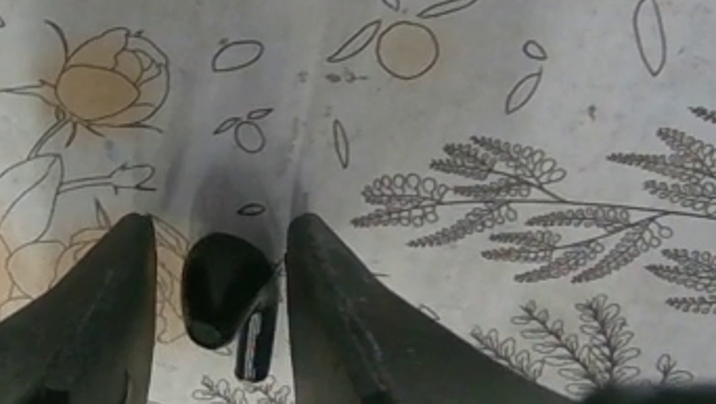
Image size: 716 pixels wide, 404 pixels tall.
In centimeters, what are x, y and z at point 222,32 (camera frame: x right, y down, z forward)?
(-2.1, -2.6, 13.5)

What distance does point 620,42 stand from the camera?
0.138m

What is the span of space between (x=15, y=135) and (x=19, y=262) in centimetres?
2.6

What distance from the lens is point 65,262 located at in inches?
6.15

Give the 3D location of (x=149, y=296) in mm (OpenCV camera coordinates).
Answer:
(-31, 14, 133)

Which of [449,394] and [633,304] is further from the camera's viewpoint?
[633,304]

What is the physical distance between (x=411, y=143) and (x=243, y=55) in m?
0.030

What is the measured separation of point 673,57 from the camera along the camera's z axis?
13.9 centimetres

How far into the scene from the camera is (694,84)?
0.465 feet

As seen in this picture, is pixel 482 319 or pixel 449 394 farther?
pixel 482 319

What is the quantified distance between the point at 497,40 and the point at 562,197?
0.029 m

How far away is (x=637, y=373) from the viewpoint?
17.0 cm

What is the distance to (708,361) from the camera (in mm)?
169

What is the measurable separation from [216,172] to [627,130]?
0.211 ft

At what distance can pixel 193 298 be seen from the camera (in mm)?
155

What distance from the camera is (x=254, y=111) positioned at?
14.2 cm

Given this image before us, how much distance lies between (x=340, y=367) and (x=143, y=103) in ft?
0.225

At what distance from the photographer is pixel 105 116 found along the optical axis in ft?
0.465

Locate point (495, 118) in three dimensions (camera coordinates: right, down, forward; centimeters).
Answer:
(2.1, -1.3, 14.4)
